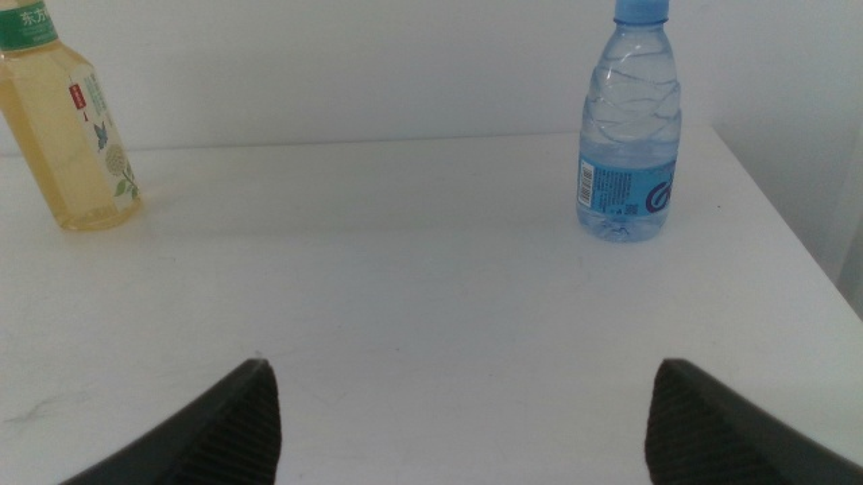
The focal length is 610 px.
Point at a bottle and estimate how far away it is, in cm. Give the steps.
Position in the image: (630, 116)
Edge pixels: (582, 114), (680, 125)
Size in the image = √((680 − 582)² + (125 − 114)²) = 99 px
Real size ≈ 6.3 cm
Depth = focal length × real size ÷ size in the image = 610 × 6.3 ÷ 99 = 38.8 cm
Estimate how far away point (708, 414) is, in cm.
9.4
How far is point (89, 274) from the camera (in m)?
0.46
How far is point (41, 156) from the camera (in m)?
0.47
